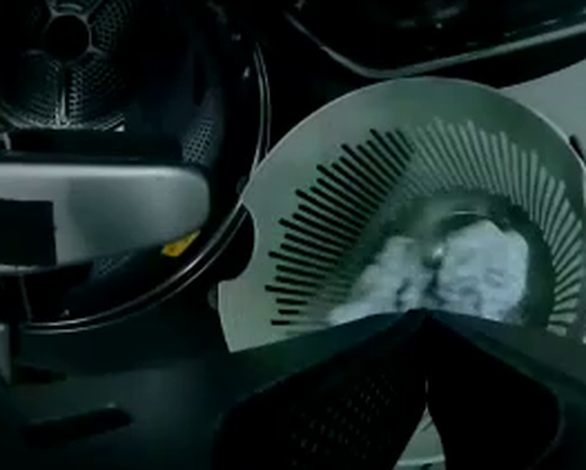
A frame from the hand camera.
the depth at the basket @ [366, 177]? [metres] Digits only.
0.442
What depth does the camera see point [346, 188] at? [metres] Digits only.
0.447
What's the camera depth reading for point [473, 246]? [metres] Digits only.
0.426
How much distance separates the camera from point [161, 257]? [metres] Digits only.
0.465
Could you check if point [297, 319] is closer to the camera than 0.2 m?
No.
